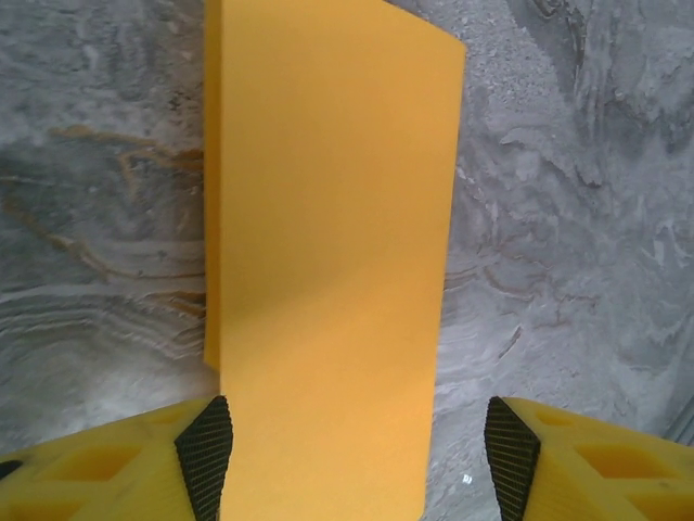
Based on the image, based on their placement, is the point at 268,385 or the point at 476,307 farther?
the point at 476,307

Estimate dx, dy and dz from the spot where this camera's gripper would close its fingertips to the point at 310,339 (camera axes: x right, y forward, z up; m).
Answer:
(-0.014, 0.034, 0.012)

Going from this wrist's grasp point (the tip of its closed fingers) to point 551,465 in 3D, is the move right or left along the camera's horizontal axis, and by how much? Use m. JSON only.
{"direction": "right", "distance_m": 0.029}

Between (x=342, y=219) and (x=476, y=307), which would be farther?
(x=476, y=307)

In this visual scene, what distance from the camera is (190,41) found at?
11.0 cm

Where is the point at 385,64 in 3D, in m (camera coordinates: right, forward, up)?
(0.010, 0.132, 0.061)

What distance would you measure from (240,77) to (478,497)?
0.226 meters

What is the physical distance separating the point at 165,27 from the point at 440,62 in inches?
3.52

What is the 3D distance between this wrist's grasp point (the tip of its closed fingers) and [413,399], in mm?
80

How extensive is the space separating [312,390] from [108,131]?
89mm

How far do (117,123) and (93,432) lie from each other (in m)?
0.070

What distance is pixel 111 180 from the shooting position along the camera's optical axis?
0.101 metres

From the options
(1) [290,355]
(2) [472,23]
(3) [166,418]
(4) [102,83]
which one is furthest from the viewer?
(2) [472,23]

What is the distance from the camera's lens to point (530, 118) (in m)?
0.216

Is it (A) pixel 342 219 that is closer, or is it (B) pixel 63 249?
(B) pixel 63 249

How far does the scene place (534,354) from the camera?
9.54 inches

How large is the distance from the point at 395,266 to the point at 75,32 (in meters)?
0.108

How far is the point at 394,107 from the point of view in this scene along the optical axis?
0.138m

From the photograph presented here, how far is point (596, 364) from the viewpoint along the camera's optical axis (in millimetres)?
304

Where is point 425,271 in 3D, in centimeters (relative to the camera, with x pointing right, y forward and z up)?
(2.8, 16.0, -0.4)

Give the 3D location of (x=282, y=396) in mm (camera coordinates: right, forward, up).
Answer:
(-20, 122, -39)

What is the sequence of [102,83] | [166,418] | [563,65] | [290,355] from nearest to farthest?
[166,418] < [102,83] < [290,355] < [563,65]

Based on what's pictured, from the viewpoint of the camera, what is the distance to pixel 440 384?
0.190 m

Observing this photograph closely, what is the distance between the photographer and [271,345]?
4.60 inches

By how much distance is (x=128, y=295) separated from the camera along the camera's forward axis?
10.6 centimetres

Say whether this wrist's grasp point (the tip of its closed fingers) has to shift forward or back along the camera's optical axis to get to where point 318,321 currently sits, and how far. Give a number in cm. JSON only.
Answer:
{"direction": "forward", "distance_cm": 3.5}

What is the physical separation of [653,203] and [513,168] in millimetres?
215
